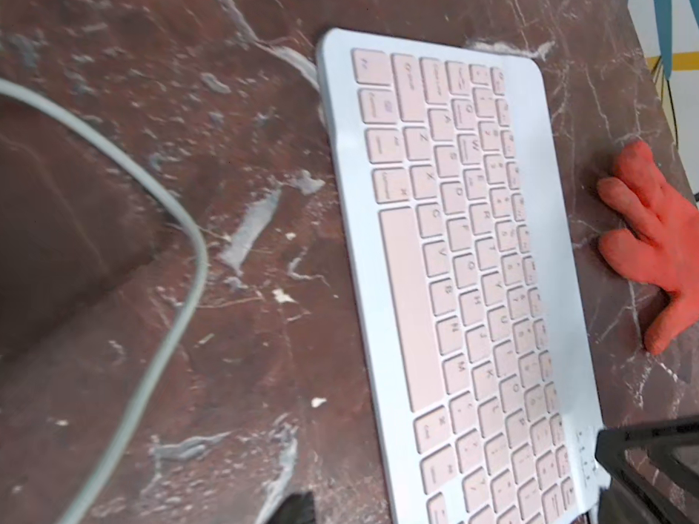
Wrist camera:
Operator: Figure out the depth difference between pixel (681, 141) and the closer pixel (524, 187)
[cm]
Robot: 17.3 centimetres
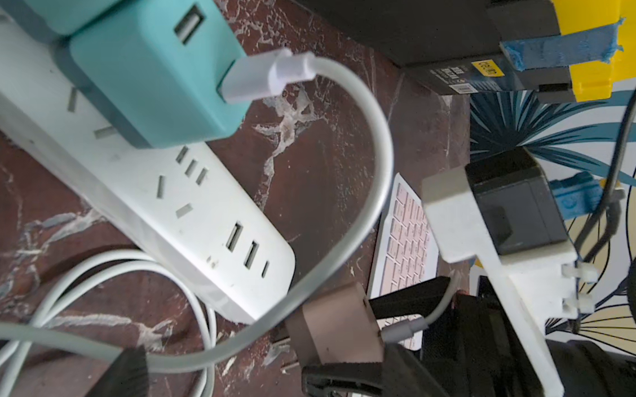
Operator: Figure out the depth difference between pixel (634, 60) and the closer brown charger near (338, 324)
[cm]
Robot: 9.8 centimetres
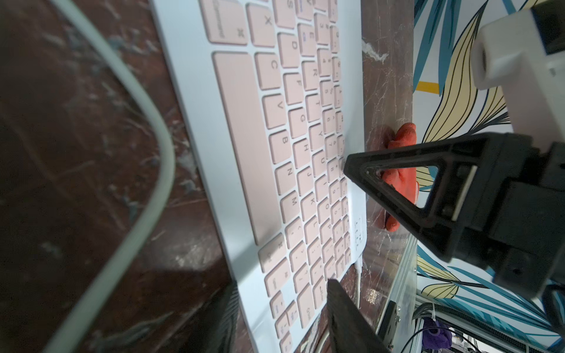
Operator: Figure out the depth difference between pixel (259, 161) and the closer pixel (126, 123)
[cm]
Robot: 3.7 centimetres
